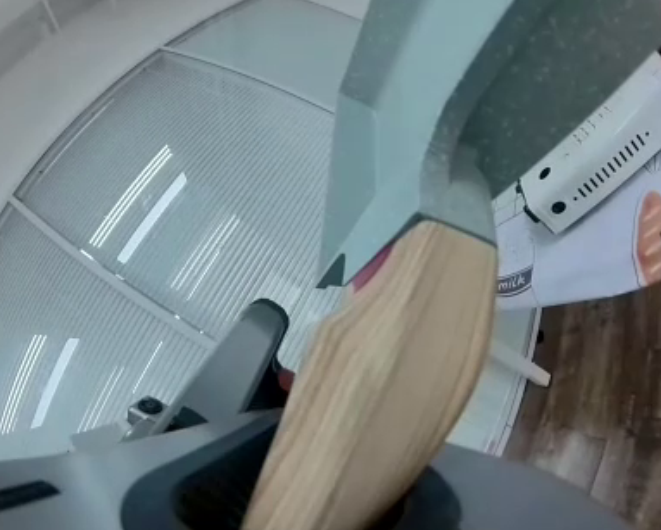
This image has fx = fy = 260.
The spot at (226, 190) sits nine hundred eleven millimetres from the camera.
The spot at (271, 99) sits one thousand ninety-one millimetres from the camera.
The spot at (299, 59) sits one thousand two hundred sixteen millimetres from the camera.
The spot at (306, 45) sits one thousand two hundred seventy-five millimetres from the camera.
